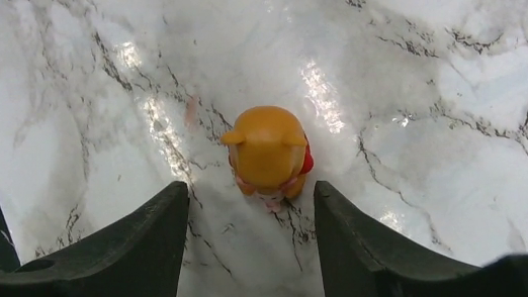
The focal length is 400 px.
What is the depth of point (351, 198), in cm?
15.3
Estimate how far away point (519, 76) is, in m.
0.152
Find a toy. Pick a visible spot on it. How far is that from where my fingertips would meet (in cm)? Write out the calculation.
Where the fingertips would meet: pixel (249, 192), depth: about 14.9 cm
Toy: pixel (270, 160), depth: about 11.2 cm
Ahead = object depth - fingertip depth = 11.2 - 14.9 = -3.7 cm
Right of the fingertips: about 0.7 cm
Down from the fingertips: about -1.4 cm
Straight-line distance = sqrt(ahead^2 + right^2 + down^2) = sqrt((-3.7)^2 + 0.7^2 + (-1.4)^2) = 4.0 cm
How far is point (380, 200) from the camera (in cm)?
15.2
